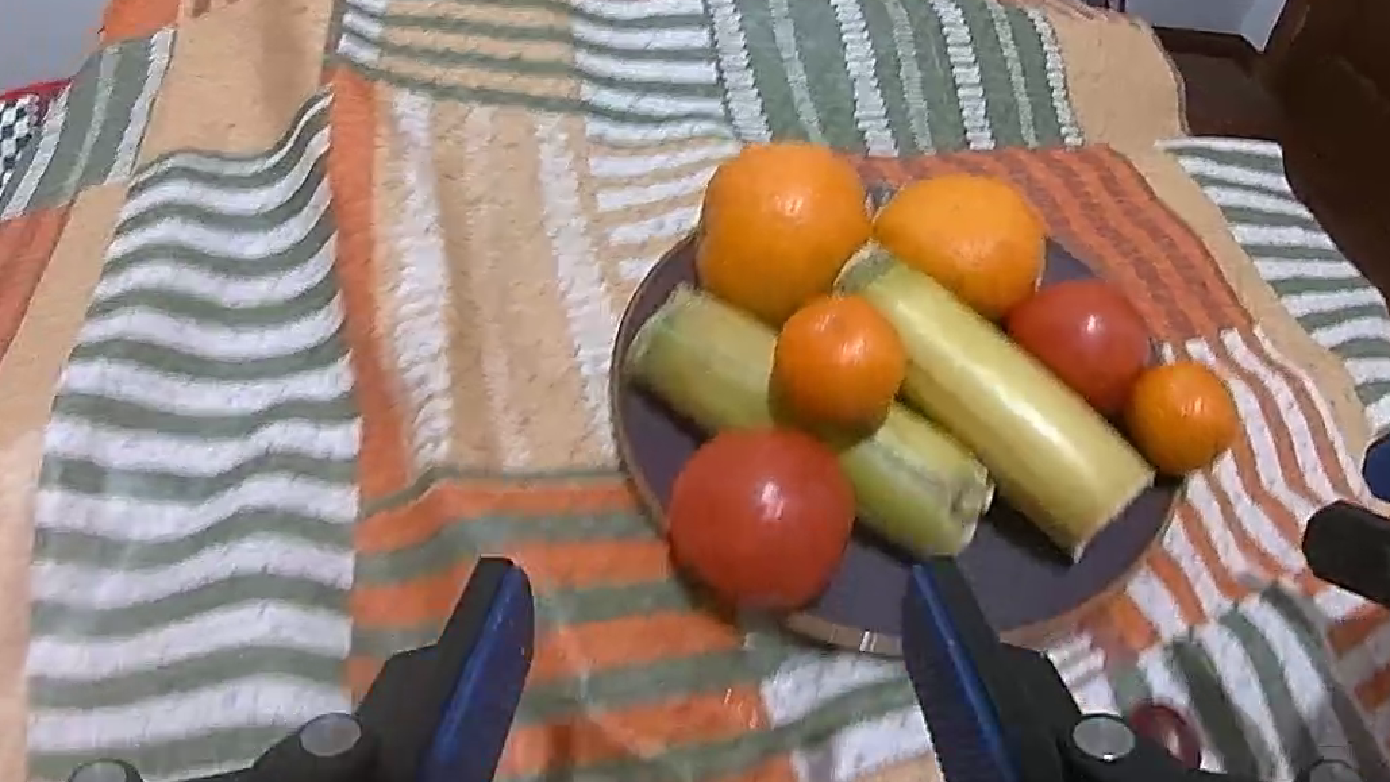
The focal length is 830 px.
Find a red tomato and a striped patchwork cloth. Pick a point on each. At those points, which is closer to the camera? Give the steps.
Red tomato: at (759, 515), depth ≈ 19.5 cm
Striped patchwork cloth: at (264, 343), depth ≈ 27.3 cm
Depths: 19.5 < 27.3
Answer: red tomato
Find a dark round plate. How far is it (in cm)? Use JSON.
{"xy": [1030, 593], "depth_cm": 21.8}
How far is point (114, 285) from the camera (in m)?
0.255
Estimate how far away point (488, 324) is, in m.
0.274
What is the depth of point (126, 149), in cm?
31.0
